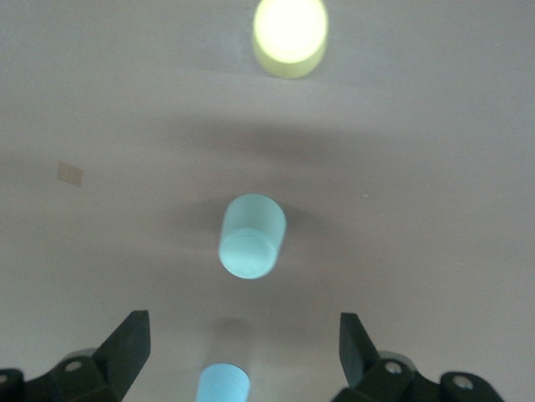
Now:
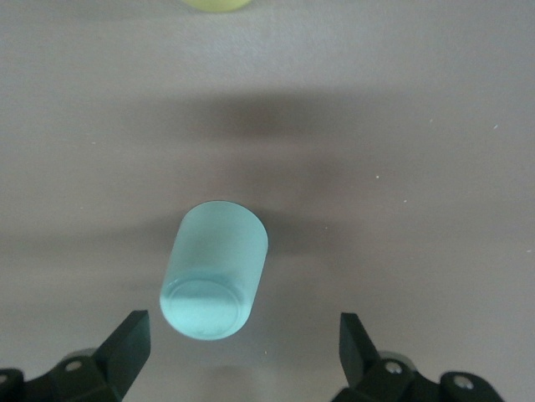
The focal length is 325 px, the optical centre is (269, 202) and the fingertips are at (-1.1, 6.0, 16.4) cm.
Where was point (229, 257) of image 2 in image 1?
[265, 226]
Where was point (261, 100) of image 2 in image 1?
[296, 133]
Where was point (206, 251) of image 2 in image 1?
[250, 221]
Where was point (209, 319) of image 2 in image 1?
[247, 263]
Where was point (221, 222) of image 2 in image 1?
[258, 206]
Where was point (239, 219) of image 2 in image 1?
[270, 206]
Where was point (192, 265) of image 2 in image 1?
[241, 227]
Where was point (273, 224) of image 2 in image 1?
[291, 216]
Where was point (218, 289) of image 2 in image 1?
[258, 243]
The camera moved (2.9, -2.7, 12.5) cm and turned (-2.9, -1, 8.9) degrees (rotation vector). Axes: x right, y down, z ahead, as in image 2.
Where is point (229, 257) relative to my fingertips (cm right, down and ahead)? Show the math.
Match in image 1: (265, 226)
Lens distortion: small
With the camera's turn undone = (265, 226) rotated by (2.9, 1, -8.9) degrees = (273, 209)
Shift in y = 209 − 257 = -48 px
Pixels from centre = 209 − 202 = 7 px
Depth = (focal length × move down − pixels from centre × move ahead) ÷ shift = (325 × (-2.7) − 7 × 12.5) ÷ (-48) = (-877.5 − 87.5) ÷ (-48) = -965 ÷ (-48) = 20.1 cm
Right of the camera = (x − centre x) × depth ÷ focal length = (229 − 269) × 20.1 ÷ 325 = -2.5 cm
Down from the camera = (y − centre y) × depth ÷ focal length = (257 − 202) × 20.1 ÷ 325 = 3.4 cm
Offset = (right, down, depth) − fingertips = (-2.5, 3.4, 20.1) − (-1.1, 6.0, 16.4) = (-1.4, -2.6, 3.7) cm
Would closing now pinch that exact spot? no
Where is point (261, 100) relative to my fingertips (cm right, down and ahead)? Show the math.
Match in image 1: (296, 133)
Lens distortion: small
With the camera's turn undone = (296, 133) rotated by (2.9, 1, -8.9) degrees = (290, 112)
Shift in x = 290 − 261 = 29 px
Pixels from centre = 290 − 269 = 21 px
Depth = (focal length × move right − pixels from centre × move ahead) ÷ shift = (325 × 2.9 − 21 × 12.5) ÷ 29 = (942.5 − 262.5) ÷ 29 = 680 ÷ 29 = 23.4 cm
Right of the camera = (x − centre x) × depth ÷ focal length = (261 − 269) × 23.4 ÷ 325 = -0.6 cm
Down from the camera = (y − centre y) × depth ÷ focal length = (100 − 202) × 23.4 ÷ 325 = -7.3 cm
Offset = (right, down, depth) − fingertips = (-0.6, -7.3, 23.4) − (-1.1, 6.0, 16.4) = (0.5, -13.3, 7.0) cm
Would closing now pinch that exact spot? no
